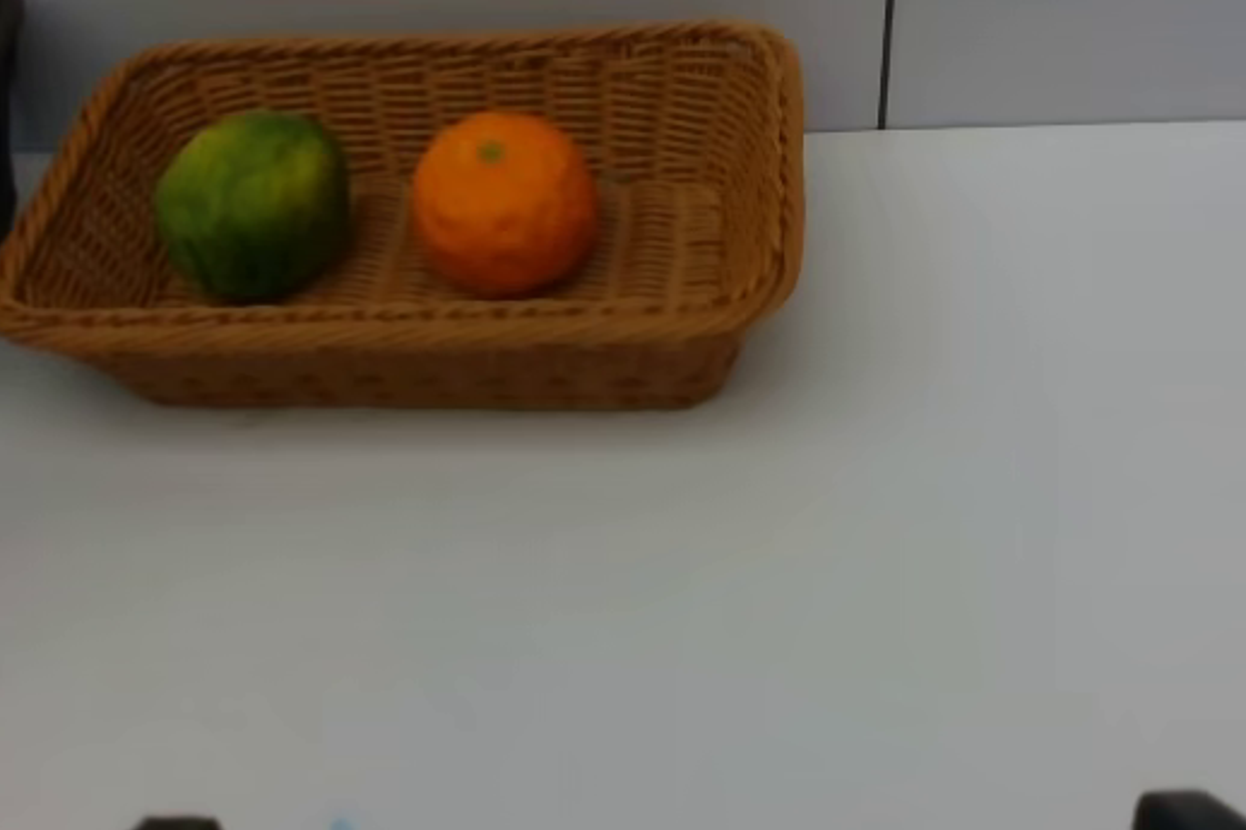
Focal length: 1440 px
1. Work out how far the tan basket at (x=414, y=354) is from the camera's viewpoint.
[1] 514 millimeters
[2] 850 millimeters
[1]
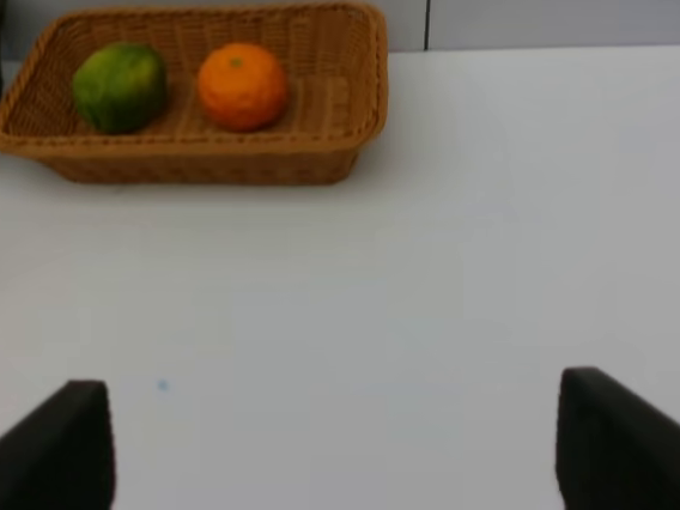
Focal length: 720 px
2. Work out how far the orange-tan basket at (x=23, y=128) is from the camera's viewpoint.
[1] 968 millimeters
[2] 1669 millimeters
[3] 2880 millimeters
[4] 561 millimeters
[4]
